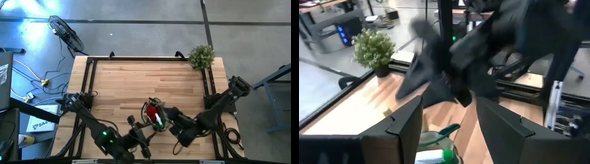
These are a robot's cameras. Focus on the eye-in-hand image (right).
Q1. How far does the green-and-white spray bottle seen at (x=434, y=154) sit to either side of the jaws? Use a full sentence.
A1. Compared with the fingertips, the green-and-white spray bottle seen at (x=434, y=154) sits off to the side by 0.012 meters left.

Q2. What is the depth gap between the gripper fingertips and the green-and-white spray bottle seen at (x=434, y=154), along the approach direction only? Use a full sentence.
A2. In the gripper's forward direction, the gap from the tips to the green-and-white spray bottle seen at (x=434, y=154) measures 0.111 meters.

